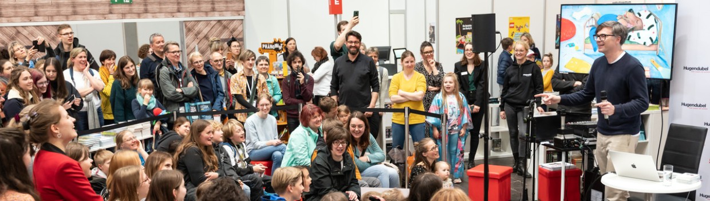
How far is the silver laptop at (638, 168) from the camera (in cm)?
432.8
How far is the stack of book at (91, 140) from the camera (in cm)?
515.6
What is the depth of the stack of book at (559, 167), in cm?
573.0
